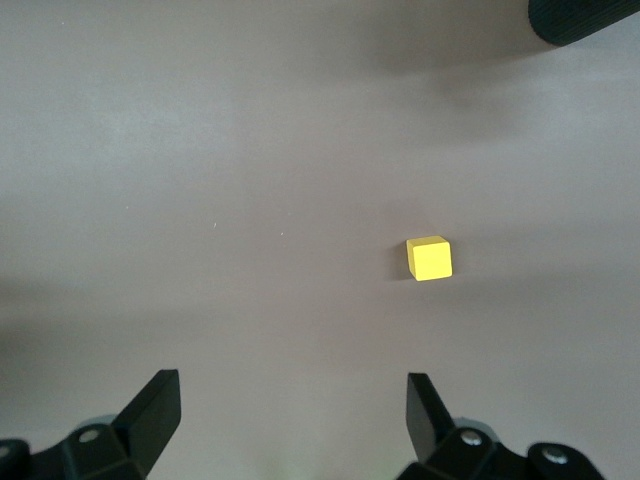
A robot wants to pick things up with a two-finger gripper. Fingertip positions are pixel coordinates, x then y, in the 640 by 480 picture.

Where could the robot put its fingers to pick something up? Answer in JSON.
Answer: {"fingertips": [[405, 278], [451, 234]]}

